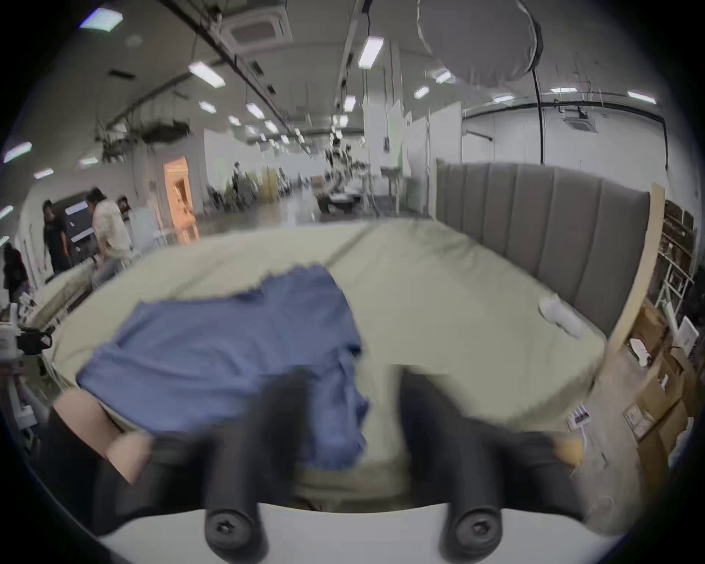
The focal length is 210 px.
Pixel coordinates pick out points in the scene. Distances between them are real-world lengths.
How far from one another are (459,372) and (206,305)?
54.8 centimetres

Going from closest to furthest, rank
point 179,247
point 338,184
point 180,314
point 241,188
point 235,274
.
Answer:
1. point 180,314
2. point 235,274
3. point 179,247
4. point 338,184
5. point 241,188

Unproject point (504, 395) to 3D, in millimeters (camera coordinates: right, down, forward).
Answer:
(224, 166, 223)

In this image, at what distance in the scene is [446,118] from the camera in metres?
2.11

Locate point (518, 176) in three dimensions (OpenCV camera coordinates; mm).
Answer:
(562, -360, 498)

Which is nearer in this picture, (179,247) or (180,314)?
(180,314)

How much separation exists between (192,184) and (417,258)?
814.4 cm

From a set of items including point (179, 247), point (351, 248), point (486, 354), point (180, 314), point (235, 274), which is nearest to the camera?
point (486, 354)

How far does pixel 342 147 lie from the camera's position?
3.73 meters

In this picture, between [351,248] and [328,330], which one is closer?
[328,330]

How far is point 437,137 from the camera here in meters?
2.49

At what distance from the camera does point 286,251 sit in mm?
776

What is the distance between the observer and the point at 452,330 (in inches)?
14.13

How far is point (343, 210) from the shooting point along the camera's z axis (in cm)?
397.8

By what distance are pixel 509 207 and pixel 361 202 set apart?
438.9 centimetres

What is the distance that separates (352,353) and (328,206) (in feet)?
13.09

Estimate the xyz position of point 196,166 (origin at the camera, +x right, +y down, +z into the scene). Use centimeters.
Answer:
(-529.6, -394.9, 508.6)

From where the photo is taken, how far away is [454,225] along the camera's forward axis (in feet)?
3.22

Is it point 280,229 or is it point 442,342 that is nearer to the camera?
point 442,342

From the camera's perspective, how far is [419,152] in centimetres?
315.7

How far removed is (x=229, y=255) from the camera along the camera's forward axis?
0.79m

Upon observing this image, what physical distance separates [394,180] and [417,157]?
669 mm

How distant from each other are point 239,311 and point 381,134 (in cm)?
641.8
